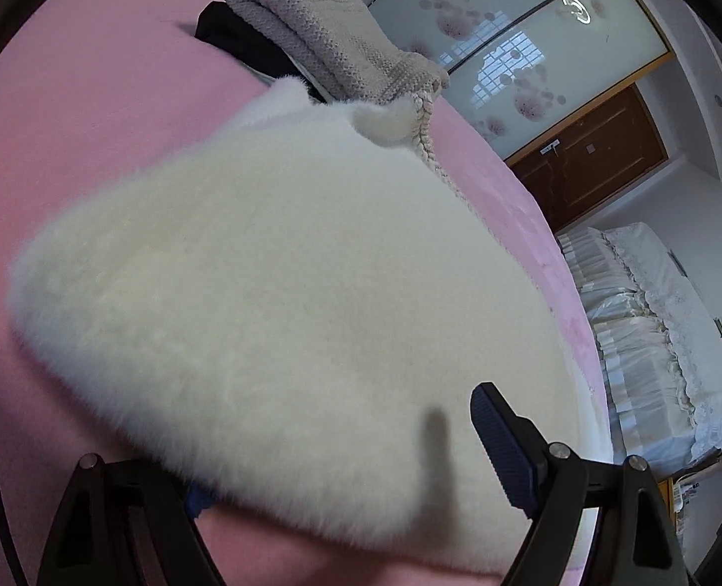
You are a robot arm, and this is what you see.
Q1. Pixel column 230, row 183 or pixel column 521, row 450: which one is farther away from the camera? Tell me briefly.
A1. Pixel column 230, row 183, I'd say.

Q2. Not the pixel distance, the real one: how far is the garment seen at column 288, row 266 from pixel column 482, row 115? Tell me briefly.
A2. Roughly 2.112 m in a straight line.

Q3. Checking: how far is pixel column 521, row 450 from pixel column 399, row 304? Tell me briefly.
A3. 0.081 m

